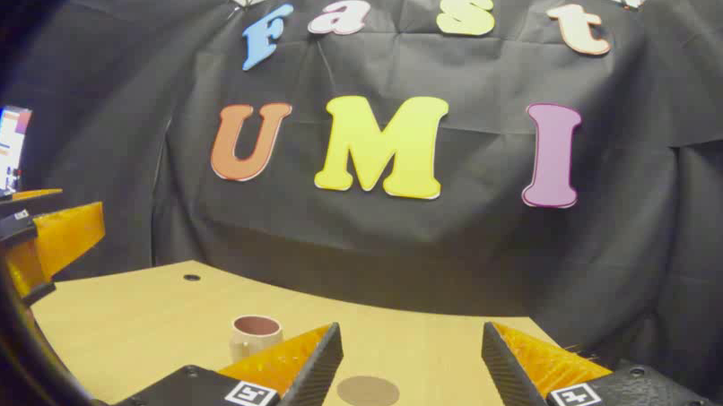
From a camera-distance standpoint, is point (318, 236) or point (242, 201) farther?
point (242, 201)

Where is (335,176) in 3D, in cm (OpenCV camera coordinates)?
(-7.8, -8.7, 82.5)

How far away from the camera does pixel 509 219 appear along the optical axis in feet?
2.129

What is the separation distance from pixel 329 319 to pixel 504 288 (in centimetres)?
46.3

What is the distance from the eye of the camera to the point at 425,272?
2.363 feet

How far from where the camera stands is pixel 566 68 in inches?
23.46

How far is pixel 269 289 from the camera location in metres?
0.800

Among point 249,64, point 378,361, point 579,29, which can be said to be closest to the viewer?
point 378,361

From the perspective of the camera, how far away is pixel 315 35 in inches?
36.47

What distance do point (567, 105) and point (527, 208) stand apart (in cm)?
35.8

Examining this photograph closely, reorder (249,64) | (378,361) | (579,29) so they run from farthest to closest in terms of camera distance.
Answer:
1. (249,64)
2. (579,29)
3. (378,361)

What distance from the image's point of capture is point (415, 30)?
2.624 feet

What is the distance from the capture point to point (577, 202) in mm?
581

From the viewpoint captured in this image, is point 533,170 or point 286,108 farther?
point 286,108

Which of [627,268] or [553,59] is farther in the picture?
[553,59]

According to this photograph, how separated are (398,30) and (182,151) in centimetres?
97.9

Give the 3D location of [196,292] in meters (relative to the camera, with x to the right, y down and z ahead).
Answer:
(-0.469, 0.273, 0.661)

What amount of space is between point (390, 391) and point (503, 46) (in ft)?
3.406

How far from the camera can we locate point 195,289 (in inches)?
26.72

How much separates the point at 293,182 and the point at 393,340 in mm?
572

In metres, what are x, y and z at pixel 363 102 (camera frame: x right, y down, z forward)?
(-0.003, -0.343, 0.822)

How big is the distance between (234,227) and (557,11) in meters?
1.388

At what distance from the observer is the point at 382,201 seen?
0.767 meters
